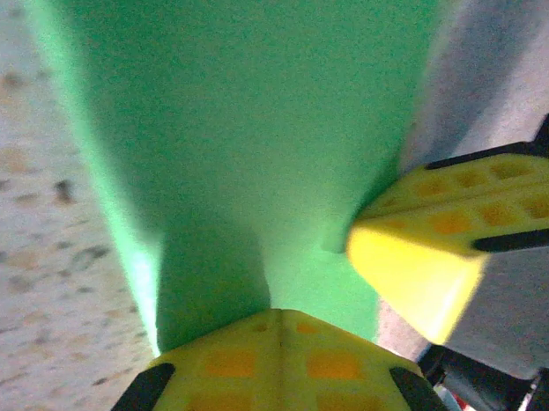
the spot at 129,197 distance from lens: 0.055 meters
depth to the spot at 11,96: 0.040 meters
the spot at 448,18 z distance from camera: 0.102 meters
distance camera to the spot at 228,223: 0.073 meters
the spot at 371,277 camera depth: 0.109 meters
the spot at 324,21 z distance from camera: 0.068 meters
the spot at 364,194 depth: 0.110 meters
